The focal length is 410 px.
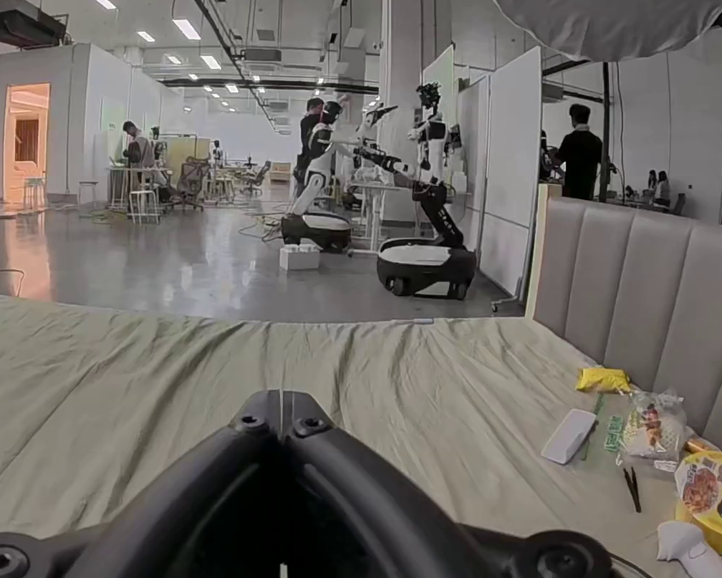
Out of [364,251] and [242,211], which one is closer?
[364,251]

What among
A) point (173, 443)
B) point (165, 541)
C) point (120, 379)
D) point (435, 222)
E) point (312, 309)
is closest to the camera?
point (165, 541)

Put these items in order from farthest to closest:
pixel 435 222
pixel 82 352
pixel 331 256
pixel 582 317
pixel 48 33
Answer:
1. pixel 48 33
2. pixel 331 256
3. pixel 435 222
4. pixel 582 317
5. pixel 82 352

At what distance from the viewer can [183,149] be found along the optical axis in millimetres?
5908

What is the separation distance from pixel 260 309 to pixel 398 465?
2.159 m

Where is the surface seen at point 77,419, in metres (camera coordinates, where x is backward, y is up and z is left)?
(-0.502, -0.219, 0.416)

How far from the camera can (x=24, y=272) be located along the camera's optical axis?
8.402ft

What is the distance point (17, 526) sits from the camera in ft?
0.950

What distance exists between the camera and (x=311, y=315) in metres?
2.551

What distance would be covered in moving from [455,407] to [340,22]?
7488mm

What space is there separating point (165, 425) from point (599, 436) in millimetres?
700

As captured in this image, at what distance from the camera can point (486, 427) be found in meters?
0.650

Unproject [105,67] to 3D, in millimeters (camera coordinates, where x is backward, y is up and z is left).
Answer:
(-5447, 3865, 4455)

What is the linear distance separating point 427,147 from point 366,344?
83.61 inches

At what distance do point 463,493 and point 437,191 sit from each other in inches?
100.68

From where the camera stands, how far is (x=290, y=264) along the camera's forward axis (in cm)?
341.1

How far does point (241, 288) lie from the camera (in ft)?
9.645

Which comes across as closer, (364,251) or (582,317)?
(582,317)

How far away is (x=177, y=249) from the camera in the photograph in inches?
153.18

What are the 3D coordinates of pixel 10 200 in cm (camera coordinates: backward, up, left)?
(-505.2, 132.3, 595.9)

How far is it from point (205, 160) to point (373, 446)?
20.819 feet

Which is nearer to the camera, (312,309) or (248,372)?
(248,372)

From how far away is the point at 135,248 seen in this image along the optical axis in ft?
12.253
